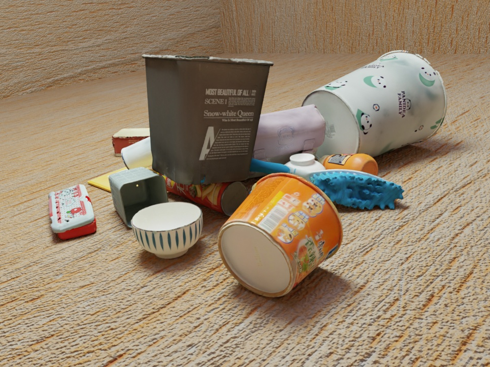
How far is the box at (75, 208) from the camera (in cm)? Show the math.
Opposite edges: (64, 189), (77, 237)
True span across the line of sight ≈ 10.0 cm
Span in the image = √((77 − 64)² + (237 − 189)²) = 50 px
Focal length ≈ 470 px
Depth = focal length × true span / span in the image = 470 × 10.0 / 50 = 94.0 cm
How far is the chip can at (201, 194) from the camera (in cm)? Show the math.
Opposite edges: (166, 189), (247, 195)
True span across the line of sight ≈ 16.5 cm
Span in the image = √((247 − 166)² + (195 − 189)²) = 81 px
Depth = focal length × true span / span in the image = 470 × 16.5 / 81 = 95.7 cm
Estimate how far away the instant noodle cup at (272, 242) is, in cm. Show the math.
Opposite edges: (322, 191), (234, 278)
True span across the line of sight ≈ 17.0 cm
Span in the image = √((322 − 234)² + (278 − 191)²) = 124 px
Depth = focal length × true span / span in the image = 470 × 17.0 / 124 = 64.4 cm
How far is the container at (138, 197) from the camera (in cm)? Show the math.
Opposite edges: (117, 172), (131, 227)
True span across the line of sight ≈ 11.2 cm
Span in the image = √((131 − 117)² + (227 − 172)²) = 57 px
Depth = focal length × true span / span in the image = 470 × 11.2 / 57 = 92.4 cm
